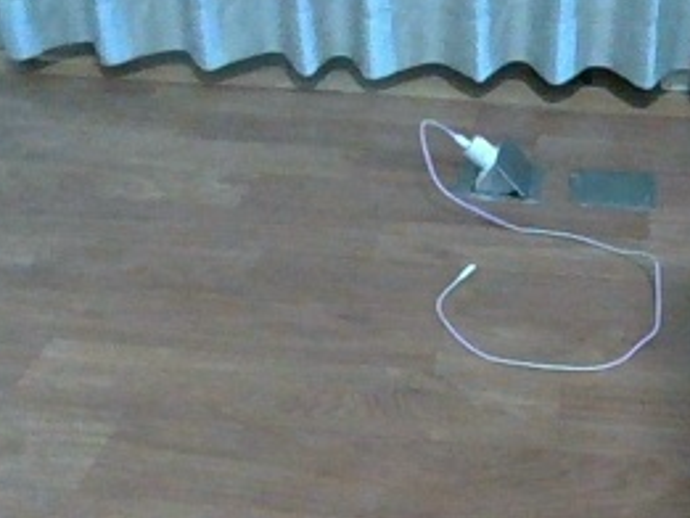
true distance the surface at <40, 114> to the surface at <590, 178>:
0.9 m
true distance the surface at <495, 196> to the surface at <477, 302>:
0.3 m
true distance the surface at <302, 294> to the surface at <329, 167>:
0.4 m
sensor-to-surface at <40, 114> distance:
1.8 m
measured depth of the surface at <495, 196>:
1.4 m
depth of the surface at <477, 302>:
1.2 m
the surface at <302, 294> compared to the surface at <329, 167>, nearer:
the surface at <302, 294>
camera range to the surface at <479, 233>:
1.3 m
